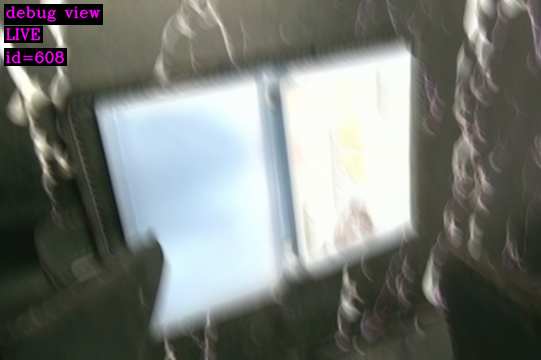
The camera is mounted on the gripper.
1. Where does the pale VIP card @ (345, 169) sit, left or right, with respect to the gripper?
right
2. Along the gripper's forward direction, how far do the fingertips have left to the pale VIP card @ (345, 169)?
67 millimetres
